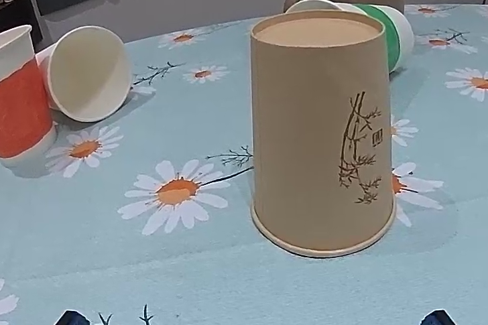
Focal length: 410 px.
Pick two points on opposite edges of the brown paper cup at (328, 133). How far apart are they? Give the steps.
Physical size ≈ 5.3 cm
Edge pixels: (253, 134), (389, 133)
Size in pixels = √((389 - 253)² + (134 - 133)²) = 136 px
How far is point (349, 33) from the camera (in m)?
0.134
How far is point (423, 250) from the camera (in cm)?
16.7
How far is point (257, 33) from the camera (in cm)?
14.4
